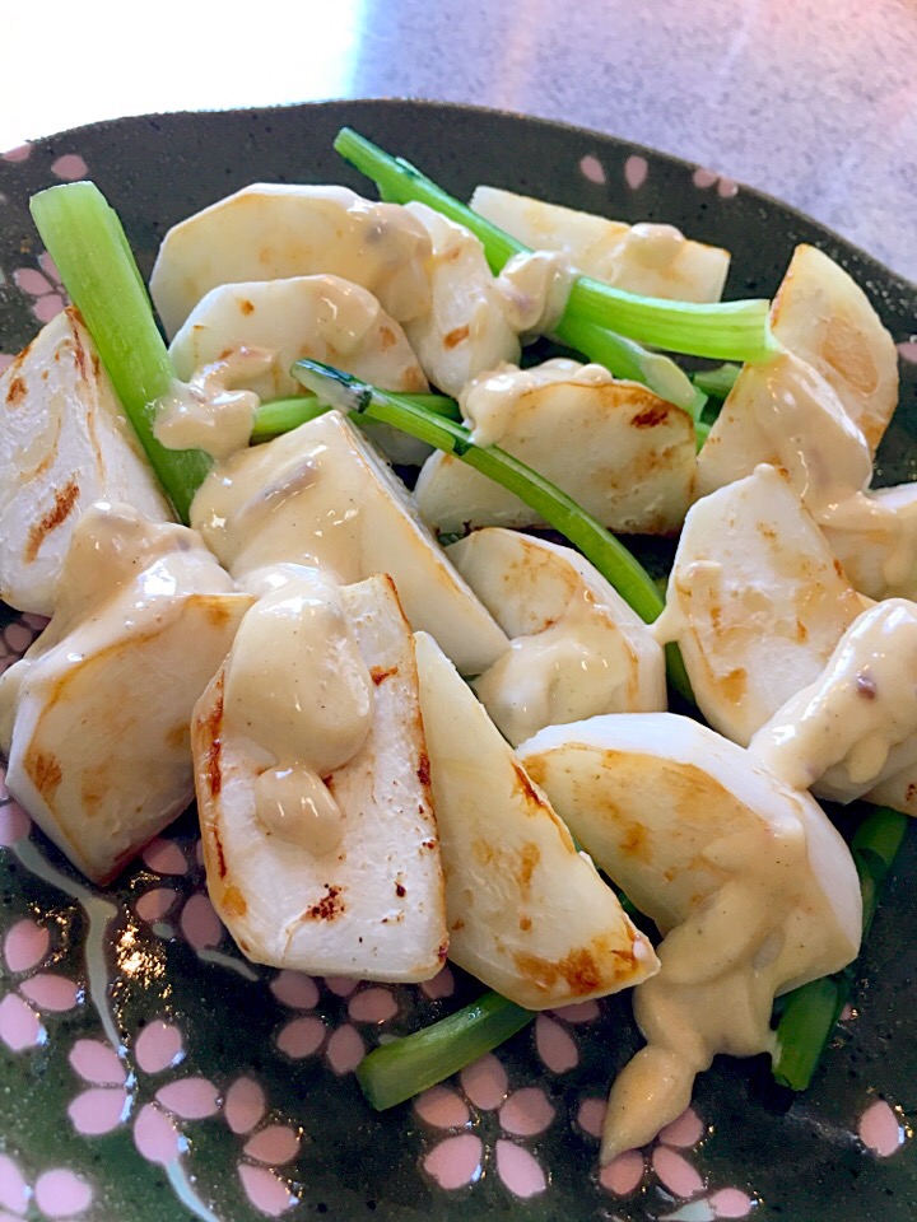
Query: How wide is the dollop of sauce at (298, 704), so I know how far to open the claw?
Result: 19 mm
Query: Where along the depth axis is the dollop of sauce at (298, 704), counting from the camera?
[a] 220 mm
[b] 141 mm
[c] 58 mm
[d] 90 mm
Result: a
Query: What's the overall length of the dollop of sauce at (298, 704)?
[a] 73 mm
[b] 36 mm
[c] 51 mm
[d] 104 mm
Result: b
